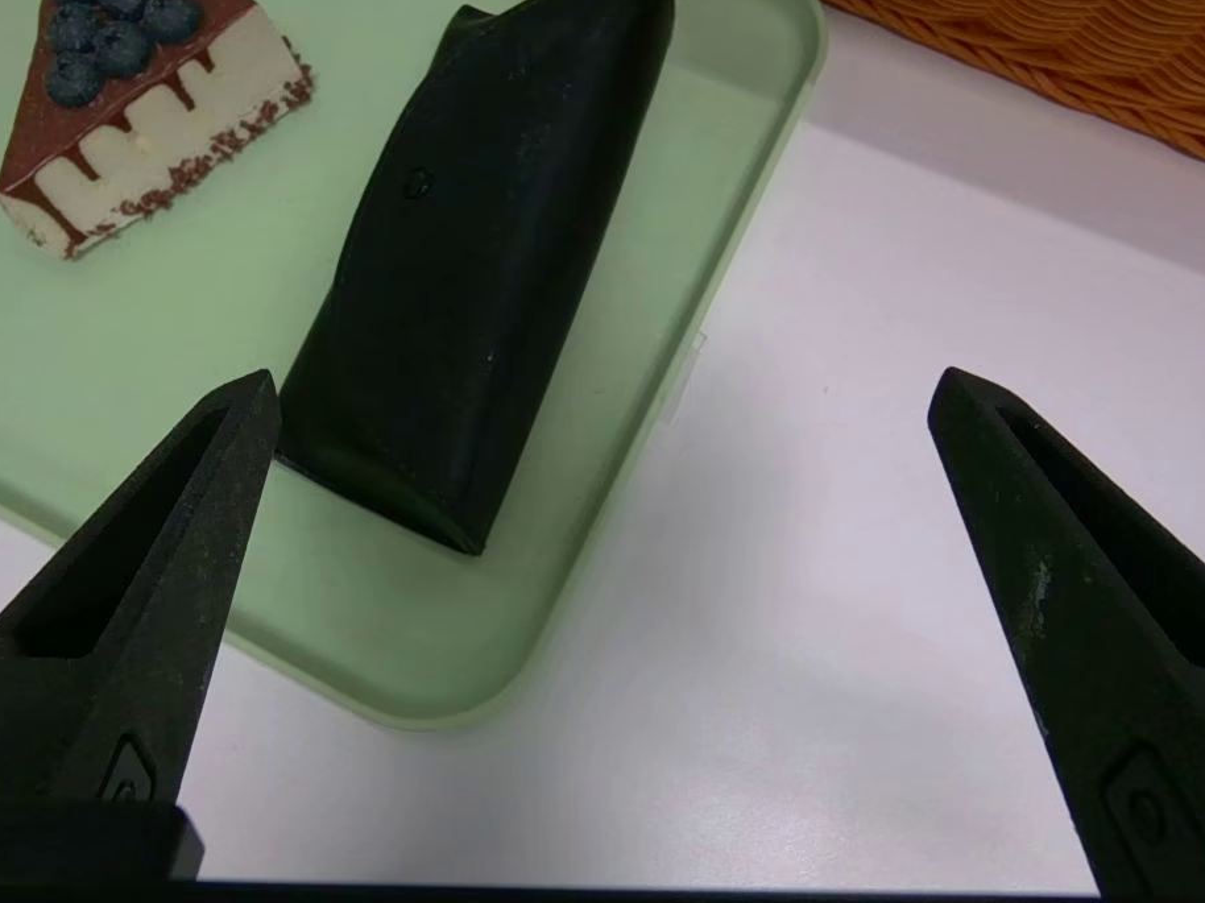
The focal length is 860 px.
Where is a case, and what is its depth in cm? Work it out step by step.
Location: (480, 243)
Edges: (366, 184), (589, 273)
Span in the image = sqrt((589 - 366)^2 + (273 - 184)^2) = 240 px
Real span ≈ 6.8 cm
Distance = focal length * real span / span in the image = 860 * 6.8 / 240 = 24.4 cm
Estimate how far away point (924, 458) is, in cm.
24.6
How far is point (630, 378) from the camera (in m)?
0.25
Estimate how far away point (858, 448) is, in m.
0.25
